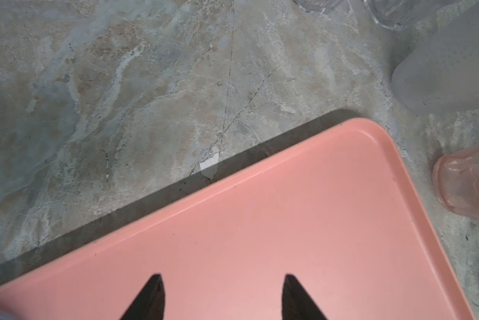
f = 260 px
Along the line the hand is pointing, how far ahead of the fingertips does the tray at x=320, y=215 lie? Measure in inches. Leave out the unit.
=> 4.2
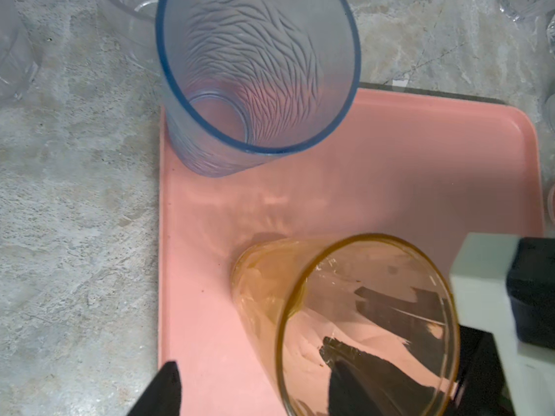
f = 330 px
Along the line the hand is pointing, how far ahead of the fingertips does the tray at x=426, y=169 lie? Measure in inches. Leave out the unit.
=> 8.9
